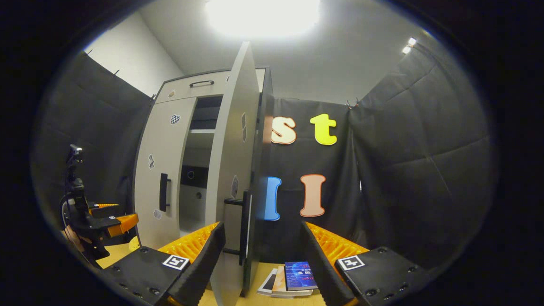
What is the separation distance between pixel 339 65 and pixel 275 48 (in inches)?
24.63

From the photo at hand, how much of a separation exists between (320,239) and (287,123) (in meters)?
0.998

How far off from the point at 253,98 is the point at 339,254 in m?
0.376

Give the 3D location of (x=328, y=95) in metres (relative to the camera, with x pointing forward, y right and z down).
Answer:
(1.282, 0.538, -0.620)

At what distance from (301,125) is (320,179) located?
443 mm

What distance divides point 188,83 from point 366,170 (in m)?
1.069

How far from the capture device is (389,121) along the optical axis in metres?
0.588

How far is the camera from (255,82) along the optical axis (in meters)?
0.363

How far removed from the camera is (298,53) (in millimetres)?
1129

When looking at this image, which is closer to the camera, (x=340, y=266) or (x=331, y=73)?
(x=340, y=266)

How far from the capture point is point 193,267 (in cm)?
5.4

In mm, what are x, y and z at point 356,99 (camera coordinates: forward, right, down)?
(1195, 797, -579)

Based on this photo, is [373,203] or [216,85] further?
[373,203]

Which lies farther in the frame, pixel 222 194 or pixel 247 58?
pixel 247 58

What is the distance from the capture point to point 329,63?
114.9 cm

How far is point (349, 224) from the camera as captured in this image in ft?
2.642

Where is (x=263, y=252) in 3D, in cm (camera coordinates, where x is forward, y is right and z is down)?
(76.7, -4.5, 71.0)

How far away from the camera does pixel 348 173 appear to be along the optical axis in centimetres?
93.1

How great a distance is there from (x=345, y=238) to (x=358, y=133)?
2.692 feet

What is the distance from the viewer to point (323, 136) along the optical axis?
1.024m

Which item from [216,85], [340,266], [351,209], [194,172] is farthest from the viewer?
[351,209]

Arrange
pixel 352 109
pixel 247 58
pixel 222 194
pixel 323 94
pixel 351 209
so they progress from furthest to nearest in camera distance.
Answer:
pixel 323 94
pixel 352 109
pixel 351 209
pixel 247 58
pixel 222 194

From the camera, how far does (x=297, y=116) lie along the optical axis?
3.518ft
